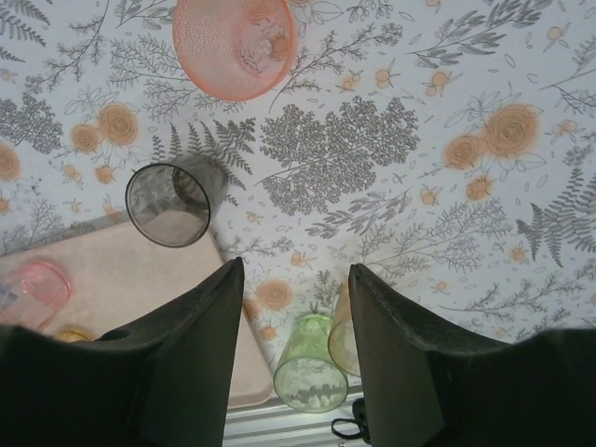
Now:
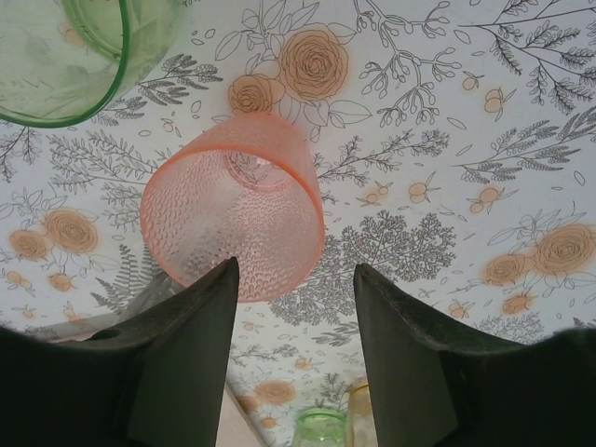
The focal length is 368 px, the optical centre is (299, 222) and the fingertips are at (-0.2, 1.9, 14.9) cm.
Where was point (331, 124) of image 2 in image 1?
[314, 21]
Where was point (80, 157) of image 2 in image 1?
[131, 58]
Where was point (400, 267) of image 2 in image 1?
[375, 151]
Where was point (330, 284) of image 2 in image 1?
[318, 170]
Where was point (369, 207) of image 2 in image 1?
[345, 93]
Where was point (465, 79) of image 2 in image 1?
out of view
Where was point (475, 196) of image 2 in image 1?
[428, 81]
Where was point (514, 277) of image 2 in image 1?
[472, 160]
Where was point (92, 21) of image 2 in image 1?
out of view
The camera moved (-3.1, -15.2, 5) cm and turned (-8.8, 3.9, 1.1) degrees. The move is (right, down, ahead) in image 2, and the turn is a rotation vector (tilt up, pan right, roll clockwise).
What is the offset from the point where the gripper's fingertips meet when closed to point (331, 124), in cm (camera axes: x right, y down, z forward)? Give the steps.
In image 1: (314, 21)
Lens distortion: small
Corrected for the turn = (314, 21) rotated by (8.8, -3.9, -1.1) degrees = (284, -60)
Parallax in y = -60 - 124 = -184 px
Pixels from centre = -60 - 222 = -282 px
Depth = (focal length * move down - pixels from centre * move ahead) / parallax = (368 * (-15.2) - (-282) * 5) / (-184) = (-5593.6 - (-1410)) / (-184) = -4183.6 / (-184) = 22.7 cm
Right of the camera = (x - centre x) * depth / focal length = (331 - 299) * 22.7 / 368 = 2.0 cm
Down from the camera = (y - centre y) * depth / focal length = (124 - 222) * 22.7 / 368 = -6.0 cm
Offset = (right, down, depth) - fingertips = (2.0, -6.0, 22.7) - (-0.2, 1.9, 14.9) = (2.2, -7.9, 7.8) cm
Between the fingers? no
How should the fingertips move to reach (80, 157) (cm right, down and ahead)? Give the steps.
In image 1: (131, 58)
Lens distortion: small
Corrected for the turn = (131, 58) rotated by (8.8, -3.9, -1.1) degrees = (79, -19)
Parallax in y = -19 - 157 = -176 px
Pixels from centre = -19 - 222 = -241 px
Depth = (focal length * move down - pixels from centre * move ahead) / parallax = (368 * (-15.2) - (-241) * 5) / (-176) = (-5593.6 - (-1205)) / (-176) = -4388.6 / (-176) = 24.9 cm
Right of the camera ~ -15.0 cm
Down from the camera ~ -4.4 cm
Offset = (right, down, depth) - fingertips = (-15.0, -4.4, 24.9) - (-0.2, 1.9, 14.9) = (-14.8, -6.3, 10.0) cm
Between the fingers? no
